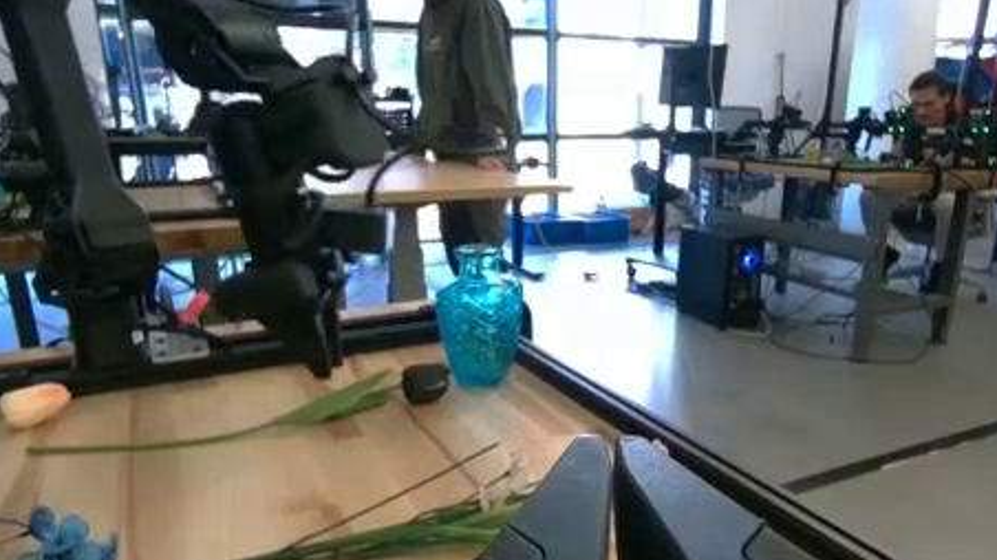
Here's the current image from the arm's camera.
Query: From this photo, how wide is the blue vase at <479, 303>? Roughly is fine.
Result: 0.07 metres
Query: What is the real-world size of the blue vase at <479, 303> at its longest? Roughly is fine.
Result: 0.13 metres
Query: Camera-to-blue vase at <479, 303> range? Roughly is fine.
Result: 0.64 metres
